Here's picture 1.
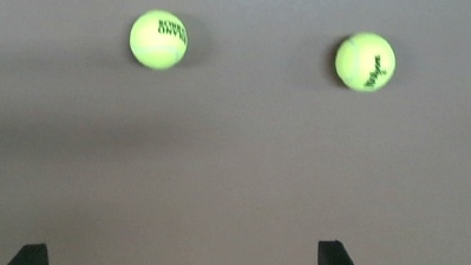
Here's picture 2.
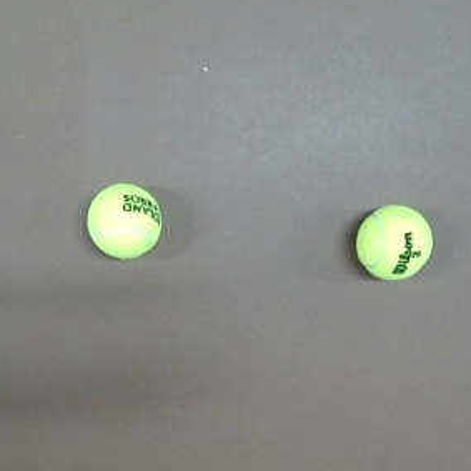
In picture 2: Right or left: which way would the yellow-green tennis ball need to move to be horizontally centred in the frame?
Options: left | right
left
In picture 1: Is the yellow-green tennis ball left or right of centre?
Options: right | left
left
